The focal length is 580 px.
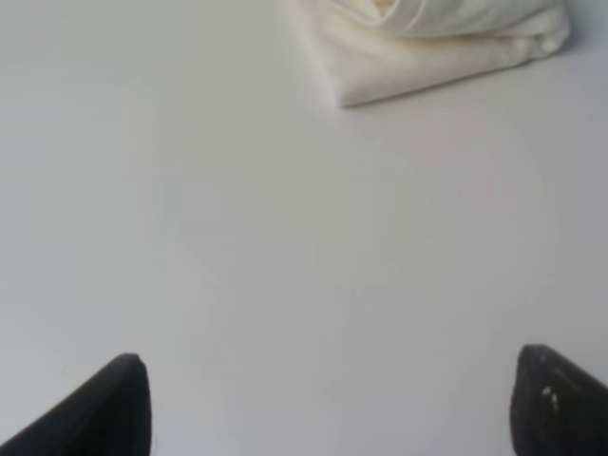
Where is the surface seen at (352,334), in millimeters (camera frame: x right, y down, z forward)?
(35, 76, 399)

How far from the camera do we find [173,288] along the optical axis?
0.422 m

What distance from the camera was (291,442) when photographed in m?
0.370

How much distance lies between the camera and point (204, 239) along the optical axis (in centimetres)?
43.8

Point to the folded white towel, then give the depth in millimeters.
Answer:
[446,47], 469 millimeters

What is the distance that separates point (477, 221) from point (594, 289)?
0.090 metres

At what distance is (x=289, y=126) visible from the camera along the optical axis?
478mm

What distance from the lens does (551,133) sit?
18.19 inches

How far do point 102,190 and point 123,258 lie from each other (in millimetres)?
65

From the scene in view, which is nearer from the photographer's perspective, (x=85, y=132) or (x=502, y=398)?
(x=502, y=398)

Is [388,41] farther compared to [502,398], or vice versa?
[388,41]

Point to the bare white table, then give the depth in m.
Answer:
(285,247), 0.431 m

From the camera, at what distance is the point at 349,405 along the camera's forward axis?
1.242 feet

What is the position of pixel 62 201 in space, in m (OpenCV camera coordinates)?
(-0.190, -0.018, 0.459)

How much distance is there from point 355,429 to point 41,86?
39.0 cm

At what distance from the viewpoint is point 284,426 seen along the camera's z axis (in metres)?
0.375

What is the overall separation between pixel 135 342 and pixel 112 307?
0.033 m

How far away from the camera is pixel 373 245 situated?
0.428 m
